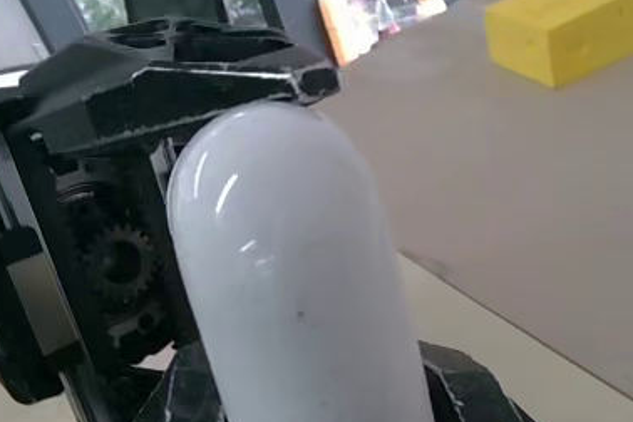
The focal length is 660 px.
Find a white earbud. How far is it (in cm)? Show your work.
Position in the image: (292, 275)
Endpoints: (213, 372), (407, 314)
Span in the image = sqrt((407 - 213)^2 + (372 - 314)^2) = 202 px
Physical span ≈ 2.1 cm
Distance = focal length * physical span / span in the image = 660 * 2.1 / 202 = 6.9 cm
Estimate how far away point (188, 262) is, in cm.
6.8
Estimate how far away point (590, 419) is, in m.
0.265
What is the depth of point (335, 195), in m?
0.065
